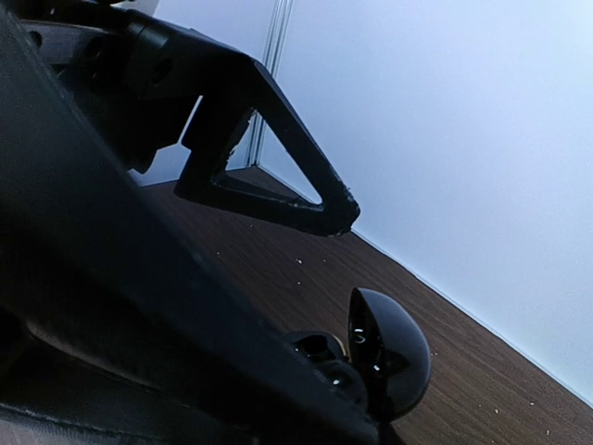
- Determine whether point column 492, row 163 or point column 413, row 372 is closer to the camera.
- point column 413, row 372
- Is point column 559, row 115 at a shallower depth than point column 447, row 49?
- yes
- What's the z-distance of point column 332, row 280 from the camera? Report lengths in cm.
- 52.7 centimetres
- Which of point column 186, row 21 and point column 165, row 57 is the camera farther from?
- point column 186, row 21
- How far is point column 413, row 372 to point column 165, row 57? Report lengths in cm.
- 10.0 centimetres
- How far is point column 447, row 49 away from point column 332, row 280? Report lengths in cm.
- 46.1 centimetres
